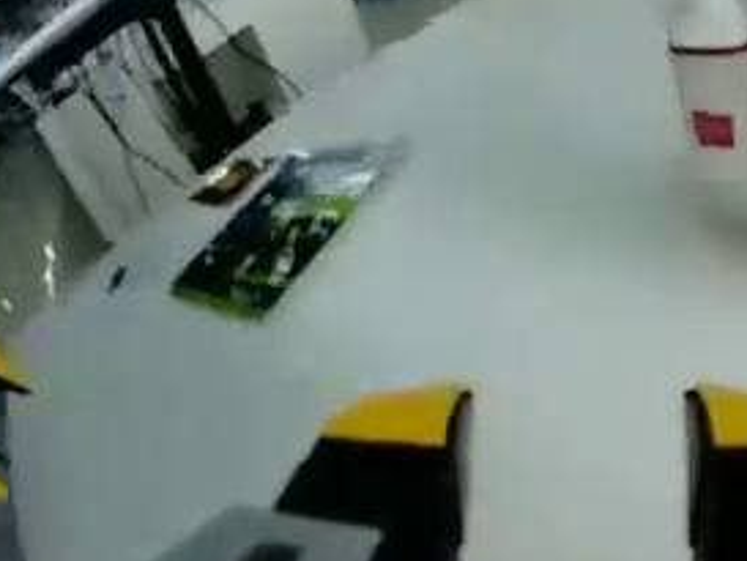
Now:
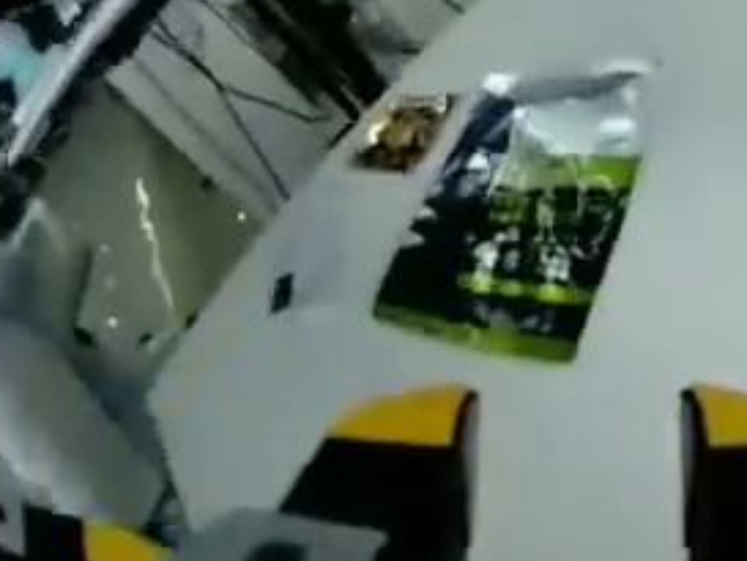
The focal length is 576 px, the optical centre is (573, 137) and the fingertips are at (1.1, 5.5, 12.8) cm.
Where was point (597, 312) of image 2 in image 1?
[290, 294]
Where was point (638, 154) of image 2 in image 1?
[360, 197]
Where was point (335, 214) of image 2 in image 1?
[168, 232]
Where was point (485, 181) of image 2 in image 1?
[266, 213]
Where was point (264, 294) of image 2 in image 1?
[105, 280]
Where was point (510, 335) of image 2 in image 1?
[242, 305]
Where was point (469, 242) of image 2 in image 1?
[243, 250]
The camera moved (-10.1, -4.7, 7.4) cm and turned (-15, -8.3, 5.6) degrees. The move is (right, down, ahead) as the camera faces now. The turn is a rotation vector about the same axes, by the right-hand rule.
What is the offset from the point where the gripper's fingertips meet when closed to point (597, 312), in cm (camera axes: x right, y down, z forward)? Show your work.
In image 1: (290, 294)
Lens distortion: too large to triangulate
Depth by eye ≈ 20.7 cm
Right of the camera ≈ 0.9 cm
Down from the camera ≈ 6.5 cm
Offset = (right, down, depth) − fingertips = (0.9, 6.5, 20.7) − (1.1, 5.5, 12.8) = (-0.2, 1.0, 7.9) cm
Is that point where the fingertips would close? no
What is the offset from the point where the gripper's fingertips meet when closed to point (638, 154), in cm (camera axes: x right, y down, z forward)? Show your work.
In image 1: (360, 197)
Lens distortion: small
Without the rotation = (360, 197) rotated by (15, 8.3, -5.6) degrees = (450, 62)
Disparity in x = 450 − 638 = -188 px
Pixels from centre = 450 − 573 = -123 px
Depth = (focal length × move right − pixels from centre × move ahead) / disparity = (576 × (-10.1) − (-123) × 7.4) / (-188) = (-5817.6 − (-910.2)) / (-188) = -4907.4 / (-188) = 26.1 cm
Right of the camera = (x − centre x) × depth / focal length = (638 − 573) × 26.1 / 576 = 2.9 cm
Down from the camera = (y − centre y) × depth / focal length = (154 − 137) × 26.1 / 576 = 0.8 cm
Offset = (right, down, depth) − fingertips = (2.9, 0.8, 26.1) − (1.1, 5.5, 12.8) = (1.8, -4.7, 13.3) cm
Is that point where the fingertips would close? no
